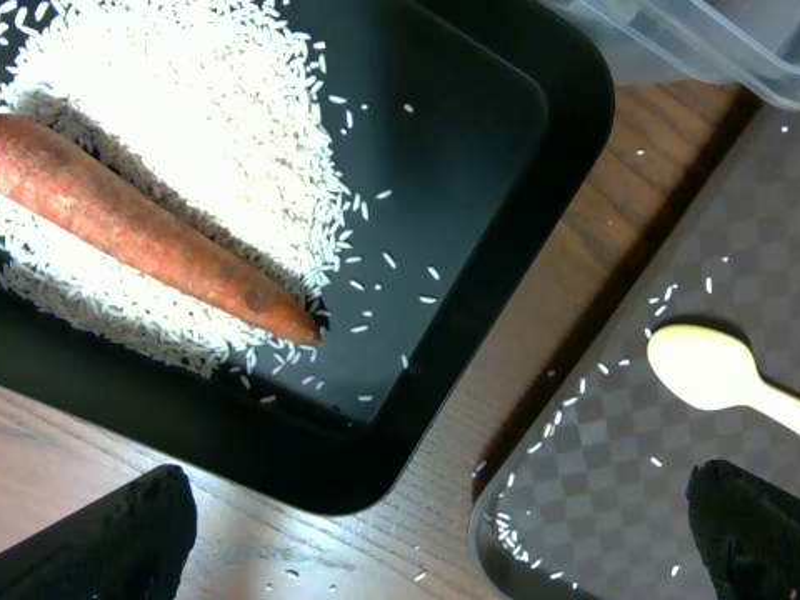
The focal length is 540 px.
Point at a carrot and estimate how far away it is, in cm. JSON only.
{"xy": [27, 160], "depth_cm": 16.8}
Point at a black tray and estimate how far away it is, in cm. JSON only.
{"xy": [484, 159], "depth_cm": 20.5}
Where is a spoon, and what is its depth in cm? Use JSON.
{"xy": [702, 360], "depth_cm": 23.6}
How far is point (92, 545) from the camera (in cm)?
7.2
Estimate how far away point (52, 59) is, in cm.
18.4
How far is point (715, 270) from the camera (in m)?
0.23
